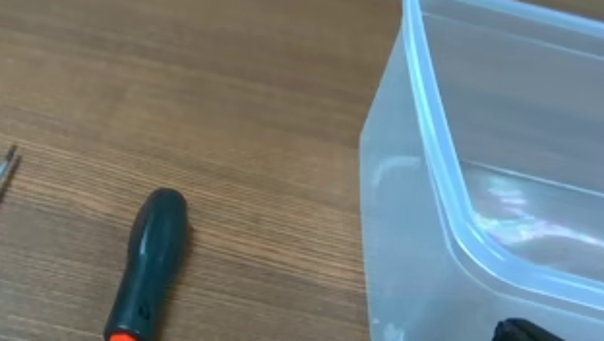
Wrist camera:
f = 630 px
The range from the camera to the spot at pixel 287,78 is 15.8 inches.
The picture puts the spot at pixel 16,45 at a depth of 13.6 inches.
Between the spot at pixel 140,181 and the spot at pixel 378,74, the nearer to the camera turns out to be the spot at pixel 140,181.
